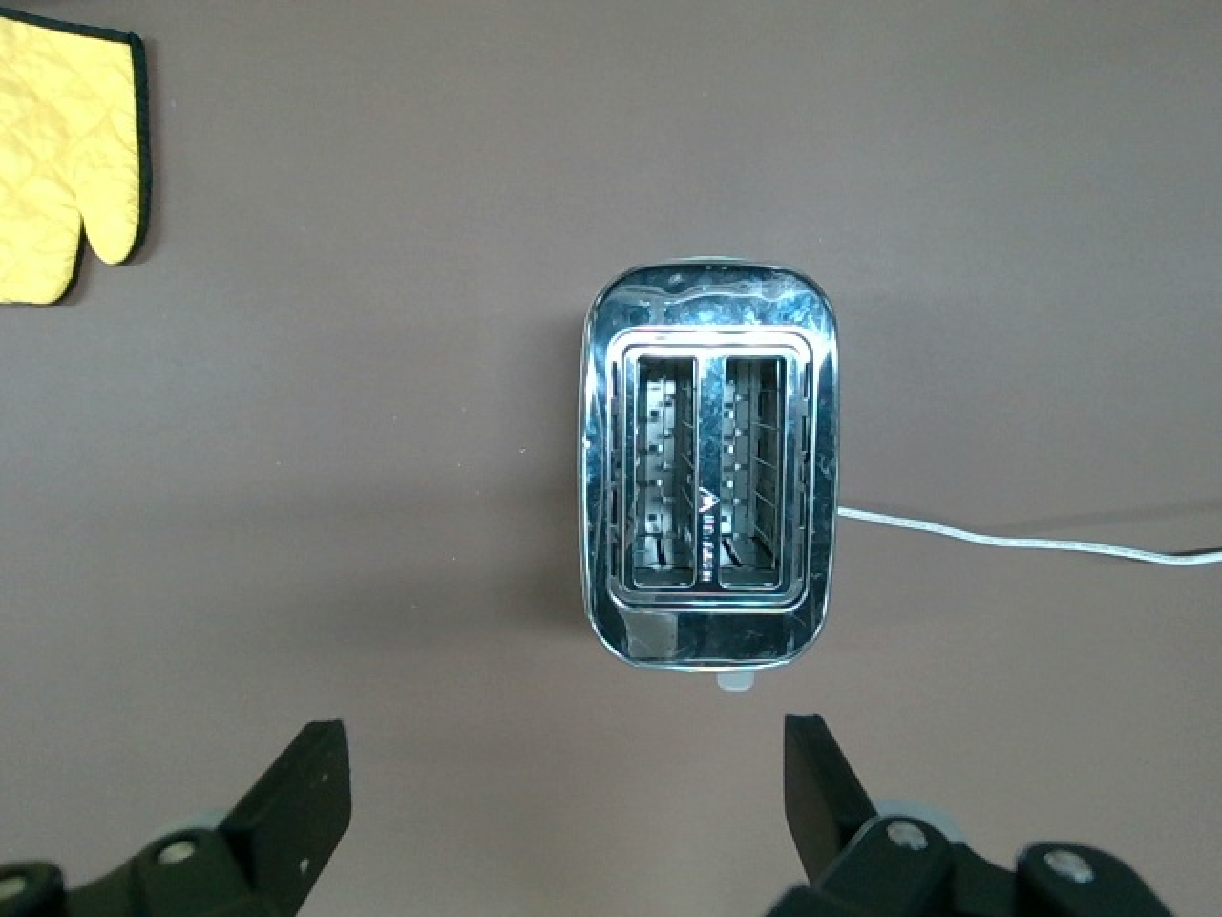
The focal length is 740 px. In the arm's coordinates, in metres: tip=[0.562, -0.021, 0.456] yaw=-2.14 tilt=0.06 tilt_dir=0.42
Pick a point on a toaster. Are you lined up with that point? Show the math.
Toaster: pixel (711, 467)
Where the gripper would land: (616, 521)
Offset right in the picture ≈ 0.056 m
Offset up in the picture ≈ 0.033 m
Picture right, in the arm's axes = (cos(yaw), sin(yaw)) = (cos(-2.14), sin(-2.14)) = (-0.539, -0.842)
Picture up, in the arm's axes = (-sin(yaw), cos(yaw)) = (0.842, -0.539)
Move = offset right * picture right + offset up * picture up = 0.056 * (-0.539, -0.842) + 0.033 * (0.842, -0.539) = (-0.002, -0.065) m
Goal = tip + move = (0.562, -0.021) + (-0.002, -0.065) = (0.560, -0.086) m
Length of the move = sqrt((-0.002)^2 + (-0.065)^2) = 0.065 m
Lined up (within 0.02 m)? 0.065 >= 0.02, so no
